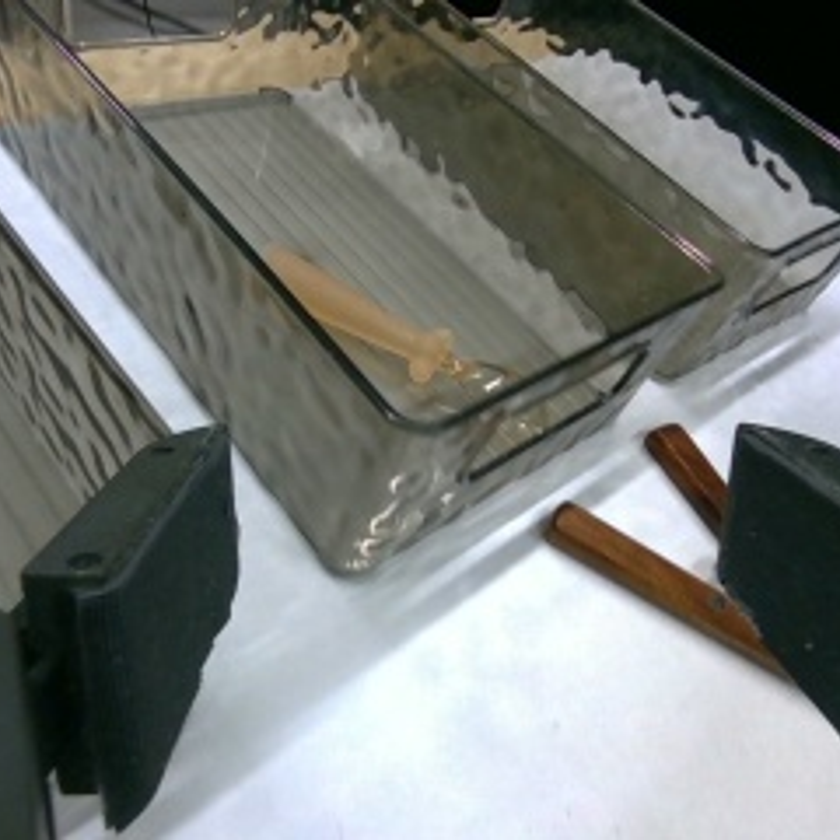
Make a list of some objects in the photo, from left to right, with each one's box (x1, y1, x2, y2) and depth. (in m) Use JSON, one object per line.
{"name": "light wooden handle utensil", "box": [266, 245, 458, 385], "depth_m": 0.305}
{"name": "brown wooden handle utensil", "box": [546, 504, 784, 676], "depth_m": 0.258}
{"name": "brown wooden handle utensil", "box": [644, 424, 728, 536], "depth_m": 0.300}

